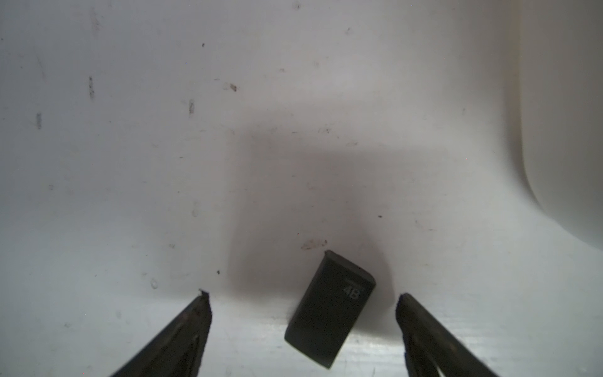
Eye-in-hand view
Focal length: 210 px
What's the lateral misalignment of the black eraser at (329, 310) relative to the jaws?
Right by 1.3 cm
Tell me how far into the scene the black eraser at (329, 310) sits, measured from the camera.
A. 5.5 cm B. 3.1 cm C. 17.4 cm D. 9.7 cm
D. 9.7 cm
